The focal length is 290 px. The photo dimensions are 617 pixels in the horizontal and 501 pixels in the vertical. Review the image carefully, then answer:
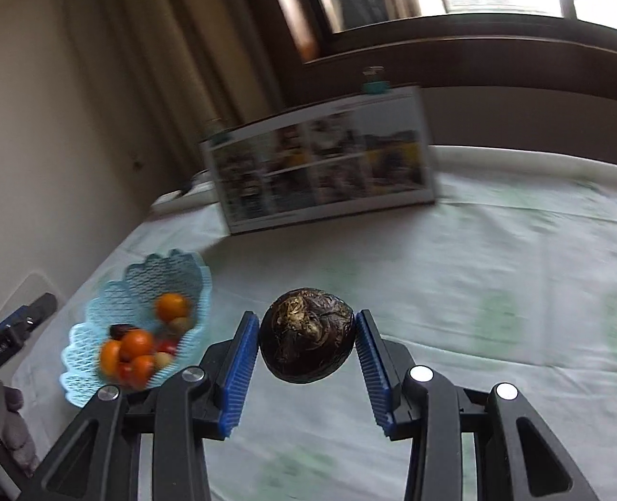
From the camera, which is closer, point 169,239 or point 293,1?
point 169,239

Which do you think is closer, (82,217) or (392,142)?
(392,142)

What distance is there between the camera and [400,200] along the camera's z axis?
0.340 meters

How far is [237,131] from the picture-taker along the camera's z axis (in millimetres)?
354

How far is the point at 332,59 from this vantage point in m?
0.628

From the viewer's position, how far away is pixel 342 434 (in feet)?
0.566

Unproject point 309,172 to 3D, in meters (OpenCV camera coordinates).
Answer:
(0.002, -0.096, 0.354)

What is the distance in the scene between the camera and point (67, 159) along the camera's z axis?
2.011ft

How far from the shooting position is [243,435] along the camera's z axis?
0.624 ft

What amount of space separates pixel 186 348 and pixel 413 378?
18.9 centimetres

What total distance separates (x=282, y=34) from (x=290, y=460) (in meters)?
0.862

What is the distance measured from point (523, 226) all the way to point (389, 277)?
160 millimetres

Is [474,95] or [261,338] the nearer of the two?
[261,338]

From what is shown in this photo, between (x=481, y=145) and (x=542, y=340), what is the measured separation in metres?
0.549

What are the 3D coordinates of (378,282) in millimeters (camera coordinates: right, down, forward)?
(65, 30, 269)

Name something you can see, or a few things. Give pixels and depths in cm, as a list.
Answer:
- tablecloth (524,272): 21.2 cm

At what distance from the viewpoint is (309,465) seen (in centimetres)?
16.0

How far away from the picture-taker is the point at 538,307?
183 mm
